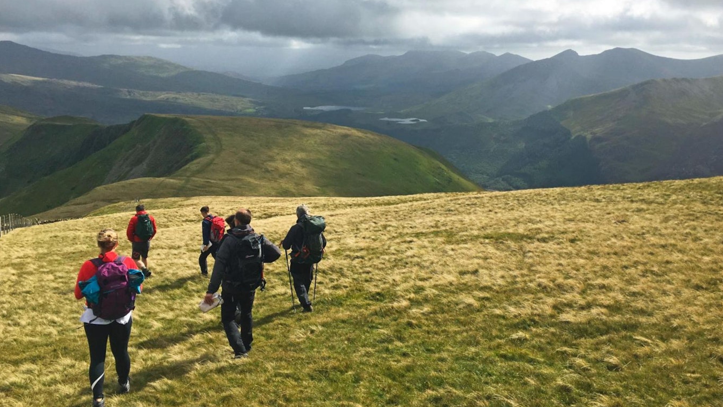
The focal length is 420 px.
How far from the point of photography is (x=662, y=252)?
18.2 meters

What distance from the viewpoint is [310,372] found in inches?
397

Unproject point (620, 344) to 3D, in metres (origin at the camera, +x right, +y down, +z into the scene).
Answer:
(6.61, 3.60, 10.73)

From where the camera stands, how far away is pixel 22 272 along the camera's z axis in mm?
20626

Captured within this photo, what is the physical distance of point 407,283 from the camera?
16583 mm

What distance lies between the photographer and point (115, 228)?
39.9 m

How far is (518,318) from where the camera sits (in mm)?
12704

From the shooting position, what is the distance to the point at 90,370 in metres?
8.72

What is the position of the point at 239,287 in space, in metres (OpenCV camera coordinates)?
(-2.93, 2.03, 10.21)

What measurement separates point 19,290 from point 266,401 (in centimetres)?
1509

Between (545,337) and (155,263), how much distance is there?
59.4ft

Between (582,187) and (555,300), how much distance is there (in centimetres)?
3217

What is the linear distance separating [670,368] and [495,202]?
27.7m

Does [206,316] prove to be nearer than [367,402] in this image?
No

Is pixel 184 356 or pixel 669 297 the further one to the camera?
pixel 669 297

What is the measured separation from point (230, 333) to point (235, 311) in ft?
1.87

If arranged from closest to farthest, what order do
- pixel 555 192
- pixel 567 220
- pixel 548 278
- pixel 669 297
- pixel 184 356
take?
pixel 184 356, pixel 669 297, pixel 548 278, pixel 567 220, pixel 555 192

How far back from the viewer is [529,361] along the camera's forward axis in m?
10.3

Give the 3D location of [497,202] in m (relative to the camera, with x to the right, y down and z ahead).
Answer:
(11.82, -0.08, 36.64)

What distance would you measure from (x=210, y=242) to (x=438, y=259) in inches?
399

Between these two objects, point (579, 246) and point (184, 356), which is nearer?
point (184, 356)

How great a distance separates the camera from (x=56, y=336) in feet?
42.7

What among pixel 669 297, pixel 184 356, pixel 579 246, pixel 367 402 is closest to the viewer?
pixel 367 402
